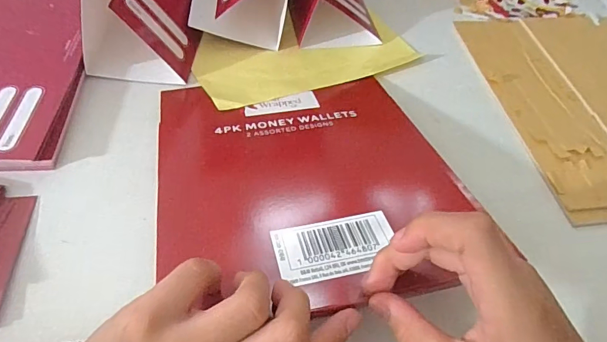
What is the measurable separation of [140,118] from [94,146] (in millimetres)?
43

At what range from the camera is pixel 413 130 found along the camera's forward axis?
12.71 inches

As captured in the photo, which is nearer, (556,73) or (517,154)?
(517,154)

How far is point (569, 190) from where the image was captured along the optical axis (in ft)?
1.05

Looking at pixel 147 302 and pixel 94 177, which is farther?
pixel 94 177

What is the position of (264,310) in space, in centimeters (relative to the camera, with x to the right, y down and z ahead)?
(-1.6, 5.8, 17.4)

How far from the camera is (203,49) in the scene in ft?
1.32

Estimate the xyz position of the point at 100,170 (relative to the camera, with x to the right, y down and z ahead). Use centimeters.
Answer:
(-15.2, -0.1, 31.2)

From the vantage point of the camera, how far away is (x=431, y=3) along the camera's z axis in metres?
0.48

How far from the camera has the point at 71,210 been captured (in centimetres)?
29.0

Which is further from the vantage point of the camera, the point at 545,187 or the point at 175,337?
the point at 545,187

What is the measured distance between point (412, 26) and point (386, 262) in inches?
13.11

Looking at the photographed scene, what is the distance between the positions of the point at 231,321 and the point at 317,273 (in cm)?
6.4

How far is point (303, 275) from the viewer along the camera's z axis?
0.22m

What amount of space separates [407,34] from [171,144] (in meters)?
0.28

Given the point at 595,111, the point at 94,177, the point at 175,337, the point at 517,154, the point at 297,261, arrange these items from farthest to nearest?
the point at 595,111, the point at 517,154, the point at 94,177, the point at 297,261, the point at 175,337

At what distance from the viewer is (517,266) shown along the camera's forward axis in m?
0.17

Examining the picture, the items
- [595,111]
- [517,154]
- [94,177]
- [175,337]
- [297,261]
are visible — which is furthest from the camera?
[595,111]

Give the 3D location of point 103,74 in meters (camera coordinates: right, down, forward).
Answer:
(-0.173, -0.083, 0.361)

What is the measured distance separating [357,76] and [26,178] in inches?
10.96

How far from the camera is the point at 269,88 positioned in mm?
363

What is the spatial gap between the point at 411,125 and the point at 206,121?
161 millimetres

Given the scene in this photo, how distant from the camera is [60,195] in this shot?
29.6 centimetres
